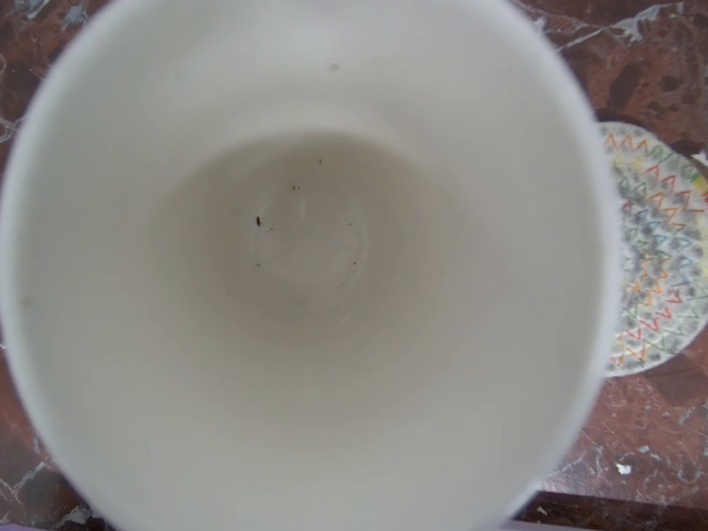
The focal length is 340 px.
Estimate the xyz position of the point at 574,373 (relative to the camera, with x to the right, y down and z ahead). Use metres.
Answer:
(0.030, 0.014, 0.052)

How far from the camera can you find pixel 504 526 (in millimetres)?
170

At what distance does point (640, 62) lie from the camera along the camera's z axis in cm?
17.4

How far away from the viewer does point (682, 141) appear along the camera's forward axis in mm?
177

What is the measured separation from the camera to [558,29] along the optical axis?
172mm

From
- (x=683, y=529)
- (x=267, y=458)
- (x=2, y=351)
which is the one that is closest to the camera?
(x=267, y=458)

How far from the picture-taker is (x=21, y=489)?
0.167 meters

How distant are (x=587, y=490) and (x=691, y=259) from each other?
4.35 inches

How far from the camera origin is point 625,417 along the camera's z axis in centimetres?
18.1

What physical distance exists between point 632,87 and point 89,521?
1.141 feet

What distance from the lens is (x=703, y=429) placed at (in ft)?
0.601

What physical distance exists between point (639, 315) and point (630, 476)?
0.075 metres

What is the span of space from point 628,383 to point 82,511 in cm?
29.4

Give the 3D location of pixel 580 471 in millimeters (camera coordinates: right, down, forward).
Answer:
(108, 94, 181)

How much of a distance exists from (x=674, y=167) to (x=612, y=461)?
13.0 centimetres

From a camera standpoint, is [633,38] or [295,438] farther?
[633,38]

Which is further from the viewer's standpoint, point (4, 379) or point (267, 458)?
point (4, 379)

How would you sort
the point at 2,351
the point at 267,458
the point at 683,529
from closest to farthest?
the point at 267,458, the point at 2,351, the point at 683,529

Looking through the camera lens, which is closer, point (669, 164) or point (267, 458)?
point (267, 458)

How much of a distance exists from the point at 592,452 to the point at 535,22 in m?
0.192

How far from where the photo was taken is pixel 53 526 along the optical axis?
0.554ft

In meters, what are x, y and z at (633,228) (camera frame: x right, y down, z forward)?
(0.122, -0.015, 0.171)

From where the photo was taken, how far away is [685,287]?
17.2cm
